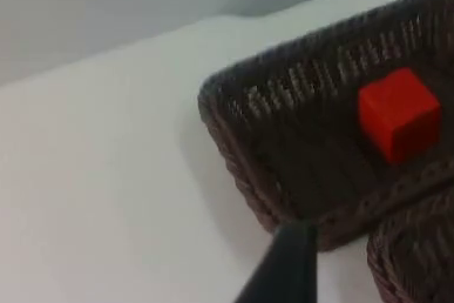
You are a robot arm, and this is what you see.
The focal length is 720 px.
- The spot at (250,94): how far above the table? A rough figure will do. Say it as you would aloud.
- two inches
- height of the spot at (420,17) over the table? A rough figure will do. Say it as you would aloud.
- two inches
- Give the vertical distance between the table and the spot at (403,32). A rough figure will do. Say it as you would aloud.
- two inches
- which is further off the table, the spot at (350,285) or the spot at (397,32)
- the spot at (397,32)
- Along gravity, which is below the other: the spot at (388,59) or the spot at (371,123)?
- the spot at (388,59)
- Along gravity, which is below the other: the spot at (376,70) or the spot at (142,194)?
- the spot at (142,194)
